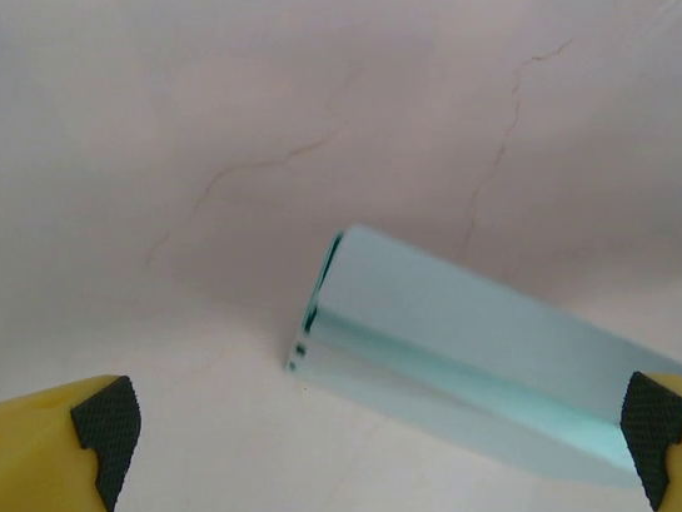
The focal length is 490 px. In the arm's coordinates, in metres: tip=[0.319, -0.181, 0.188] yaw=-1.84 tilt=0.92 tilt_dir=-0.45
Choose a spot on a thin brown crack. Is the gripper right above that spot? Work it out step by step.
Thin brown crack: pixel (473, 205)
Spot straight below the gripper: (304, 433)
Offset right in the picture ≈ 0.102 m
Offset up in the picture ≈ 0.135 m
Picture right, in the arm's axes = (cos(yaw), sin(yaw)) = (cos(-1.84), sin(-1.84)) = (-0.266, -0.964)
Picture up, in the arm's axes = (-sin(yaw), cos(yaw)) = (0.964, -0.266)
Move = offset right * picture right + offset up * picture up = 0.102 * (-0.266, -0.964) + 0.135 * (0.964, -0.266) = (0.103, -0.134) m
Goal = tip + move = (0.319, -0.181) + (0.103, -0.134) = (0.422, -0.315) m
Length of the move = sqrt(0.103^2 + (-0.134)^2) = 0.169 m
Lined up (within 0.02 m)? 0.169 >= 0.02, so no
